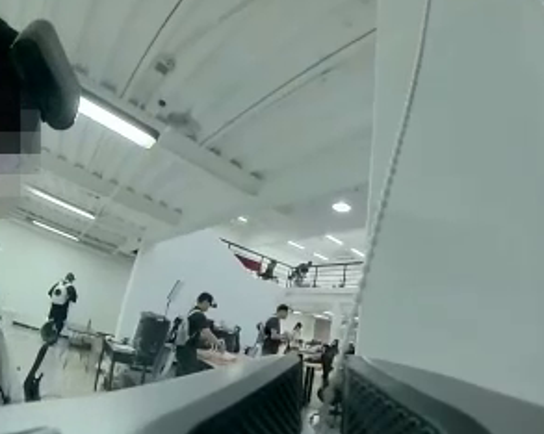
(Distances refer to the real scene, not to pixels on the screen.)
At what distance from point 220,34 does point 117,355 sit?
142.67 inches

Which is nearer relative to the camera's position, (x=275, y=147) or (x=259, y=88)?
(x=259, y=88)

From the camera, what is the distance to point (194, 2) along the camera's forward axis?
3.870 feet

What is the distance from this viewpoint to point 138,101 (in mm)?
1937

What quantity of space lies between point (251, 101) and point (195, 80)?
37.0cm

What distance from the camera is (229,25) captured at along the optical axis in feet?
4.16

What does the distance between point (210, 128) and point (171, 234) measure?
243.4 cm

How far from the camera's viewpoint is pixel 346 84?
4.675ft

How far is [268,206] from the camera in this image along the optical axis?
249.0 cm

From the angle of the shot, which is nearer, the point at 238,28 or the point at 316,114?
the point at 238,28

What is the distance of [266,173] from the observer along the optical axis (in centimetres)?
252.2

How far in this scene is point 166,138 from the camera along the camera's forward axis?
211.8 centimetres

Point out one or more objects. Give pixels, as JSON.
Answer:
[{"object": "chain", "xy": [368, 243]}]

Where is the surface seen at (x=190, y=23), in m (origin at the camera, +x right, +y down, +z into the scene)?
(-0.452, -0.990, 1.294)

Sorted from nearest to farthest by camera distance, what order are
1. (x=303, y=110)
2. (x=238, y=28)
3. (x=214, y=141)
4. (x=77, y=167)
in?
(x=238, y=28) < (x=303, y=110) < (x=214, y=141) < (x=77, y=167)

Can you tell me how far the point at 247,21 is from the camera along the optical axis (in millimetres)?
1225

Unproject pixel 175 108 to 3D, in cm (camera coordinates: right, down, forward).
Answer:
(-70.6, -77.1, 195.0)

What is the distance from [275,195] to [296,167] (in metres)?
0.30
